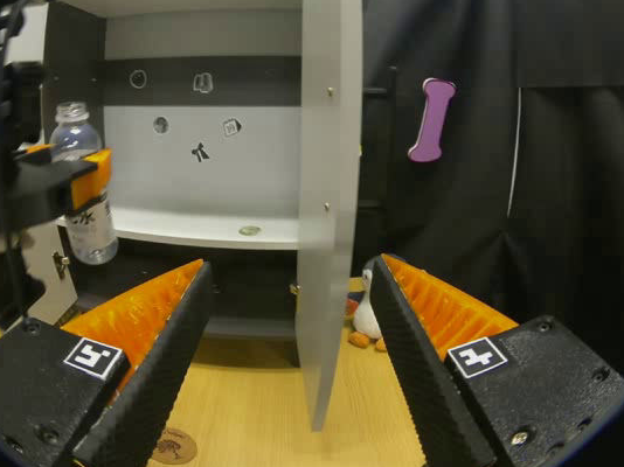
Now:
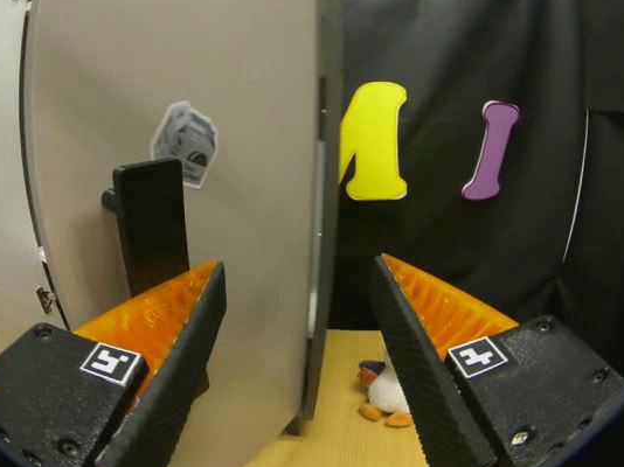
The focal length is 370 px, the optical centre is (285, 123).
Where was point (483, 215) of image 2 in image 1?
[428, 176]
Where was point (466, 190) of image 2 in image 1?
[411, 154]
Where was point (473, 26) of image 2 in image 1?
[415, 17]
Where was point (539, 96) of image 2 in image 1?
[474, 75]
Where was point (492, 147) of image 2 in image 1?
[432, 117]
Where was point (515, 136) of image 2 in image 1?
[453, 107]
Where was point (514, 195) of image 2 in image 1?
[455, 158]
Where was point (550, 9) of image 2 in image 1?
[486, 3]
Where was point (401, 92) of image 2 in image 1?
hidden
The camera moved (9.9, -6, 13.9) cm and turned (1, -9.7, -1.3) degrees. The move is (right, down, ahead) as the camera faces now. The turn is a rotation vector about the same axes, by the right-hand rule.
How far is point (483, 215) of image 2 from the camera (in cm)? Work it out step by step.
Match in image 1: (428, 176)
Lens distortion: too large to triangulate
Depth ≈ 85.1 cm
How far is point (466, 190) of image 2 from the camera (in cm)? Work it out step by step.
Match in image 1: (411, 154)
Lens distortion: too large to triangulate
Depth ≈ 84.1 cm
